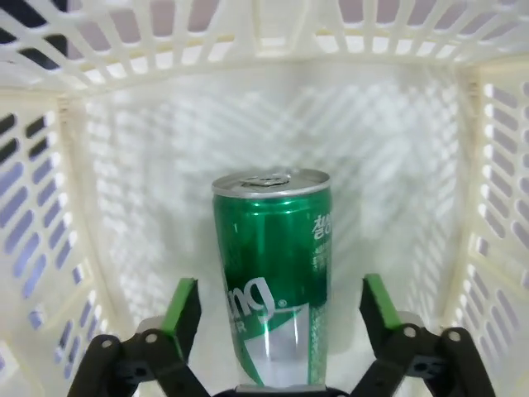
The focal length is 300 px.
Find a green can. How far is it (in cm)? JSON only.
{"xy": [273, 274], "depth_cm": 10.4}
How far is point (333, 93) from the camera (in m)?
0.14
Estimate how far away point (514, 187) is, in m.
0.11
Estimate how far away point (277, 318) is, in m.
0.11
